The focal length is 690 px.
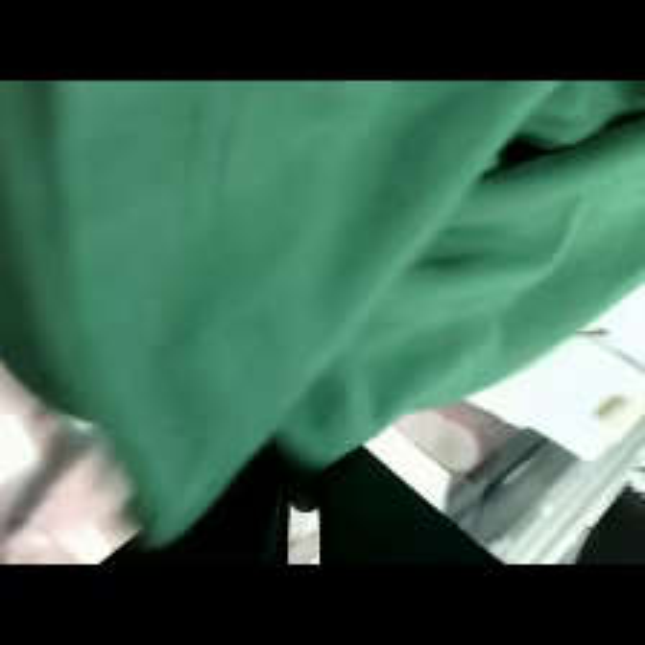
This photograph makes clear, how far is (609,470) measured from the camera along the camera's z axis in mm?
685

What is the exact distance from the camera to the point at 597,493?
0.656 meters

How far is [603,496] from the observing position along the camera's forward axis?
657 millimetres

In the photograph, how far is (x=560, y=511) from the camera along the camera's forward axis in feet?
1.985

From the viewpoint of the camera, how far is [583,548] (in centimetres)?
66.4

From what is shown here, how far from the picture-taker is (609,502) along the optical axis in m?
0.658
